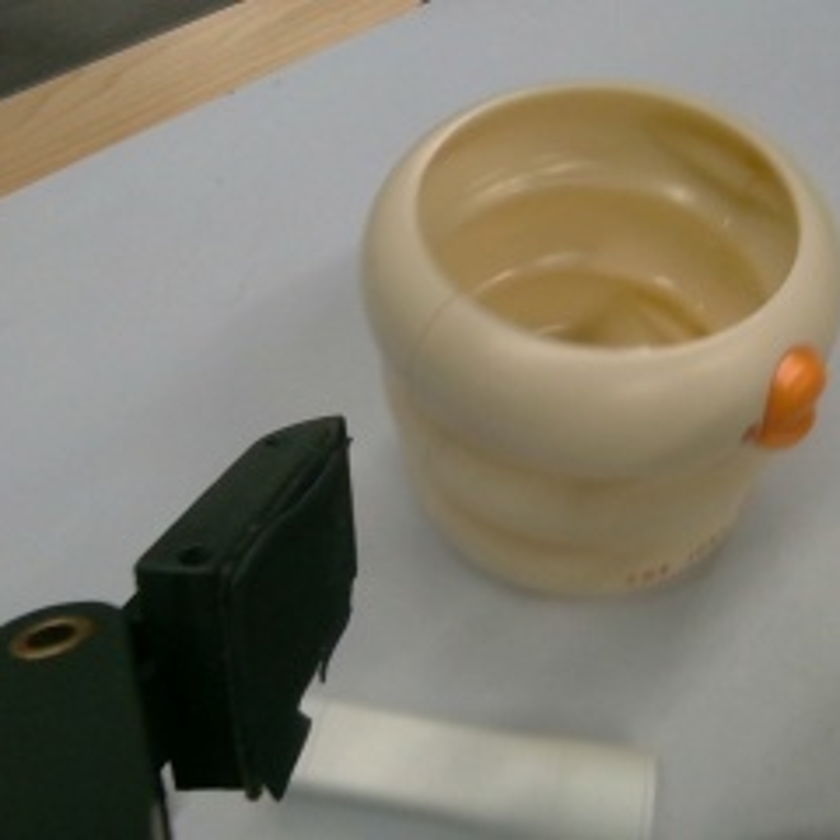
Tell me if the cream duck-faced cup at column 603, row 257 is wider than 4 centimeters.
Yes

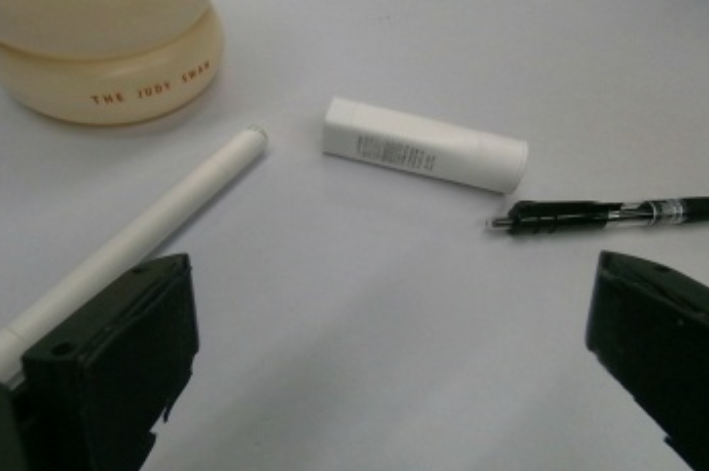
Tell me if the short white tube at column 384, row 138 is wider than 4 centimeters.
No

